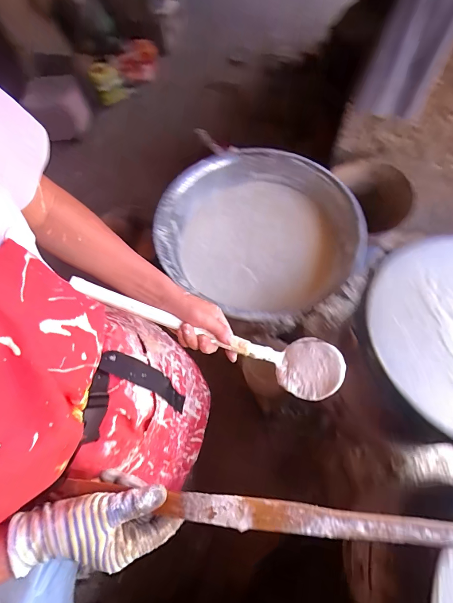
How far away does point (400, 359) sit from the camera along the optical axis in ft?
1.87

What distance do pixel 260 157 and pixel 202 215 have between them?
253mm

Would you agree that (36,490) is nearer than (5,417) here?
No

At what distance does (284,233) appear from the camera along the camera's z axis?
3.065 ft

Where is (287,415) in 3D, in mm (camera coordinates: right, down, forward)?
(234, 440, 1320)

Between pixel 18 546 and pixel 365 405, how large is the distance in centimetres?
70.1

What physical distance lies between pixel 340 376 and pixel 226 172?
0.76 m

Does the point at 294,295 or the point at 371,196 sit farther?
the point at 371,196

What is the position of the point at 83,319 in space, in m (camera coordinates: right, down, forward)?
(-0.138, 0.018, 0.329)

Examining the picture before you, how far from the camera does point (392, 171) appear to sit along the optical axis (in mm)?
1234

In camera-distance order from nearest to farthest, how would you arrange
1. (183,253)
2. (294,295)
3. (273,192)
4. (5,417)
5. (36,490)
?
1. (5,417)
2. (36,490)
3. (294,295)
4. (183,253)
5. (273,192)

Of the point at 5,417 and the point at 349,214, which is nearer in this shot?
the point at 5,417

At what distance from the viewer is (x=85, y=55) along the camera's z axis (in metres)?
2.22

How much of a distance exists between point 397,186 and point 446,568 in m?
1.20

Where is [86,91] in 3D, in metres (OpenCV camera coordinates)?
(-0.951, -1.430, 2.316)

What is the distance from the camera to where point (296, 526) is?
0.32 metres

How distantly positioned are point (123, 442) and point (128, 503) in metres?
0.10

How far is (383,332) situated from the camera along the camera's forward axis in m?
0.59

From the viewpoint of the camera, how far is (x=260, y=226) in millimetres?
946

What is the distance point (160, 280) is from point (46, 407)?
0.25 m

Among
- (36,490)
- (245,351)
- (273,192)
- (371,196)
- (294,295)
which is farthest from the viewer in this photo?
(371,196)

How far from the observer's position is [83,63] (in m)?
2.24

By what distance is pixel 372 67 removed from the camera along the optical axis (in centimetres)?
121.0
